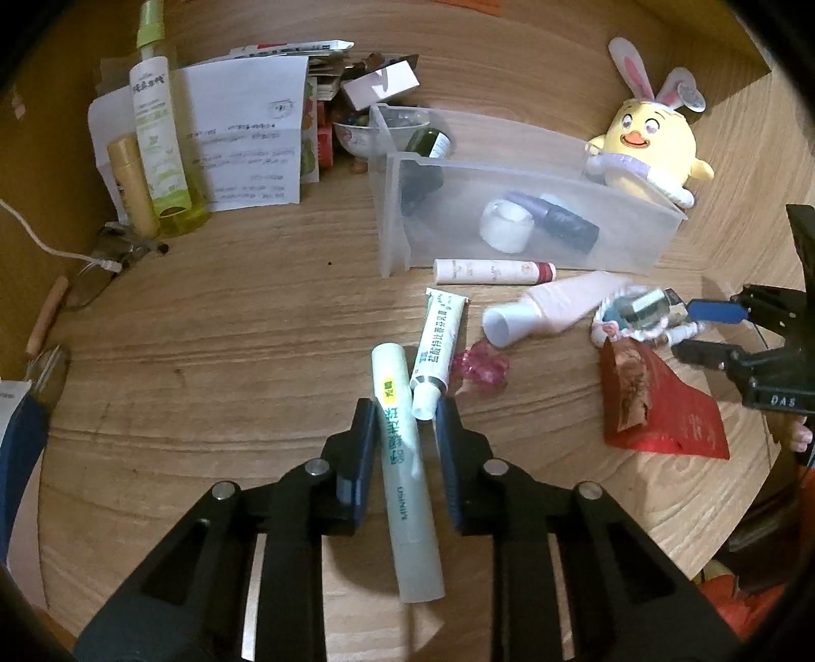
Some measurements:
Okay, so there's the dark tube at column 561, row 219. Is the pale green Miniso tube at column 404, row 459 farther from the camera than that, or closer?
=> closer
What is the camera-frame offset (left/right, up/down, forward/back) of the pale green Miniso tube at column 404, row 459 relative to the pink tube at column 554, row 306?
=> left: 86 millimeters, down: 61 millimeters, back: 58 millimeters
What is the camera-frame offset (left/right, up/down, forward/back) of the lipstick-like tube at column 491, row 271 relative to the white ointment tube at column 440, row 347?
=> right: 37 millimeters, up: 44 millimeters, forward: 49 millimeters
Going by the picture alone, is the pale green Miniso tube at column 404, row 459 up or down from the white jar? One word.
=> down
Using the wrist camera's axes, express the position of the pink clip at column 482, row 367 relative to the pink tube at column 554, row 306 as left/right, up/down and forward/back distances.
=> left: 48 millimeters, down: 32 millimeters, back: 15 millimeters
For a robot that picked up the pale green Miniso tube at column 404, row 459, which way would it carry it to reach the dark tube at column 561, row 219, left or right in the frame?
=> right
